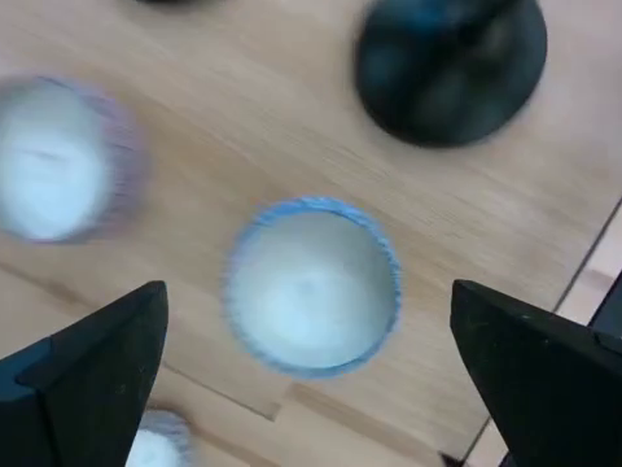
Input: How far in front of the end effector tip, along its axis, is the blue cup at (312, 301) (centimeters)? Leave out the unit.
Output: 3.0
